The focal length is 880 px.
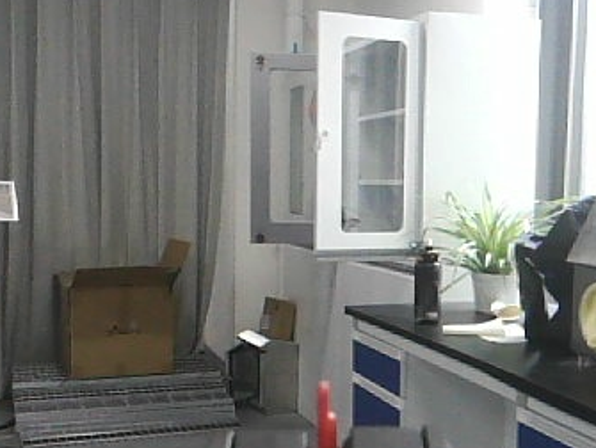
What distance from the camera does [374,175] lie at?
2.955 m

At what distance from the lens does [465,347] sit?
7.094ft

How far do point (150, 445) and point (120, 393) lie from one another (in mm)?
403

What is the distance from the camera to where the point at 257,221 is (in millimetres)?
3716

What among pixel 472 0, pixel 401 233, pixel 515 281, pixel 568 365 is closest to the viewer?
pixel 568 365

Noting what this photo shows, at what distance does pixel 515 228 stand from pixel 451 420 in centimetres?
60.5

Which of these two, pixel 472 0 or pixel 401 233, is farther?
pixel 472 0

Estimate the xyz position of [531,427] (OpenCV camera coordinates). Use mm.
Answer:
(489, 428, 1816)

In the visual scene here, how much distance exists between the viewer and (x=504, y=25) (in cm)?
306.5

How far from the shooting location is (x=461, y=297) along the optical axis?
9.437ft

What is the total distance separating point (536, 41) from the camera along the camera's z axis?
313.0 cm

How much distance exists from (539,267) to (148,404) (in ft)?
7.842

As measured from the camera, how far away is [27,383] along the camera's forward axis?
4.054 metres

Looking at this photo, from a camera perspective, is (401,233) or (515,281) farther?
(401,233)

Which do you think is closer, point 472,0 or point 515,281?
point 515,281

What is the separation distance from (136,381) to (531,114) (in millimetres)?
2205

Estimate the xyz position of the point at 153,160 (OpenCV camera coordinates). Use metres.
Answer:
(-0.768, -0.335, 4.746)

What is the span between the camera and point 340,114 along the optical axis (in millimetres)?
2865

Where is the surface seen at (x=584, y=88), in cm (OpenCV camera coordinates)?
(112.5, -53.4, 345.9)

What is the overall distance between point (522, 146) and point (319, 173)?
0.783m

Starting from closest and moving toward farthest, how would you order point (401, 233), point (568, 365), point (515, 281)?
point (568, 365) → point (515, 281) → point (401, 233)

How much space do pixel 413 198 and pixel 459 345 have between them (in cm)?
88.2

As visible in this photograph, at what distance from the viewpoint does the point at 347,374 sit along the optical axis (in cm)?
370.4
